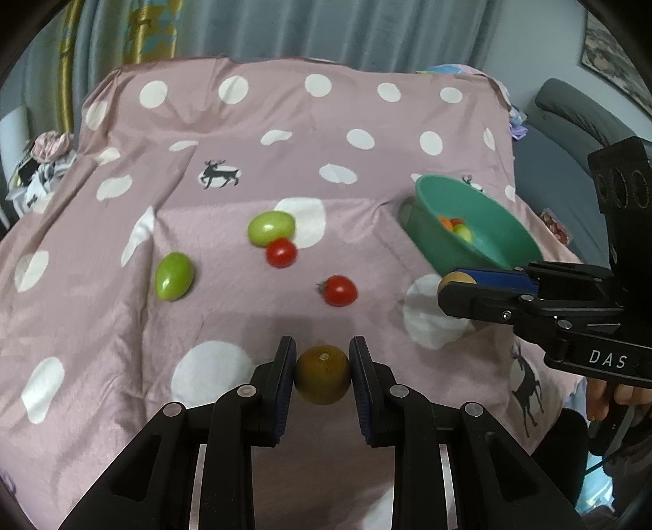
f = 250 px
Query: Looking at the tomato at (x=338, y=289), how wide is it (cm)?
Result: 2.9 centimetres
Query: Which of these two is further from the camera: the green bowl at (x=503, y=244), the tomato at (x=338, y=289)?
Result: The green bowl
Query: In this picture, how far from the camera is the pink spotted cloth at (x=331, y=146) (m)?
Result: 0.483 metres
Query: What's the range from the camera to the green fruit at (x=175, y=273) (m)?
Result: 0.183 metres
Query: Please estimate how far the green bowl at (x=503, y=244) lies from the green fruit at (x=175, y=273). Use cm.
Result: 43.3 centimetres
